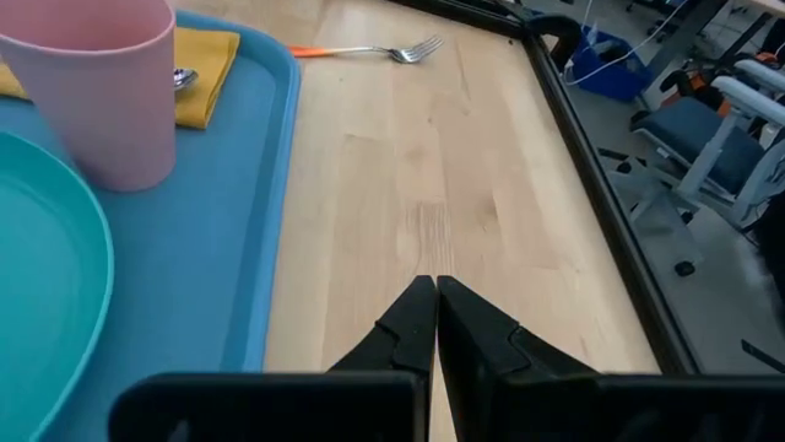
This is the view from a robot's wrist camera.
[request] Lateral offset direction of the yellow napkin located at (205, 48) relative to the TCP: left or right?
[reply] Left.
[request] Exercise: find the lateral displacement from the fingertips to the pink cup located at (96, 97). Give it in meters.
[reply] It comes to 0.16 m left.
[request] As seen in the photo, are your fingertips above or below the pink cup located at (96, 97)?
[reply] The fingertips appear below the pink cup located at (96, 97) in the photo.
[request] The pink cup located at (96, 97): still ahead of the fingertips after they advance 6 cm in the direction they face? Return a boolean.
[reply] True
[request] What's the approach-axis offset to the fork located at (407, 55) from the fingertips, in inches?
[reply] Roughly 17 in.
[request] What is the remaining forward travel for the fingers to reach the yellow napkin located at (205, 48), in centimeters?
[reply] I'd say 29 cm.
